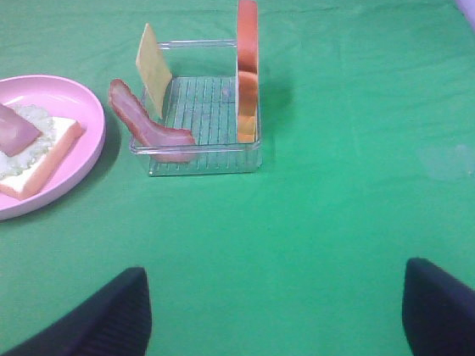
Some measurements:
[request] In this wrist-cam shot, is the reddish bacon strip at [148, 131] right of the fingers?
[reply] no
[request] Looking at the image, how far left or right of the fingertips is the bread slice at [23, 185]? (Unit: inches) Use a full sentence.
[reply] Lining my fingers up with the bread slice at [23, 185] takes a sideways move of 9 inches to the left.
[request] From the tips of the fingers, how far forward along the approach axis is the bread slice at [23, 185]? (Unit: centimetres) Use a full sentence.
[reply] Measured along the approach axis, the fingertips are short of the bread slice at [23, 185] by 30 centimetres.
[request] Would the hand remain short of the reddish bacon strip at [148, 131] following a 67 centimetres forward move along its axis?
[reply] no
